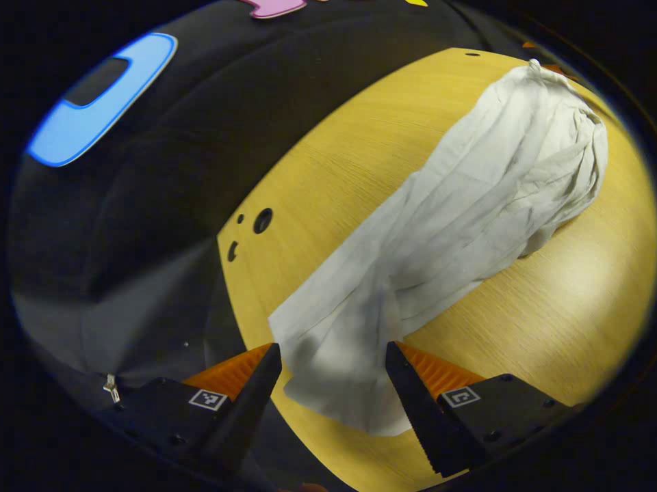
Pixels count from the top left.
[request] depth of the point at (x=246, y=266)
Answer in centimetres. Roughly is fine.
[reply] Roughly 39 cm.
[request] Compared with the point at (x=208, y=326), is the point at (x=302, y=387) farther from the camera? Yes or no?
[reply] No.
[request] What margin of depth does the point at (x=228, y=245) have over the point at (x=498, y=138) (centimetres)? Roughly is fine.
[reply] Roughly 29 cm.
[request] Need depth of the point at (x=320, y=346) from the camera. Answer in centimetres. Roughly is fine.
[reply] Roughly 21 cm.
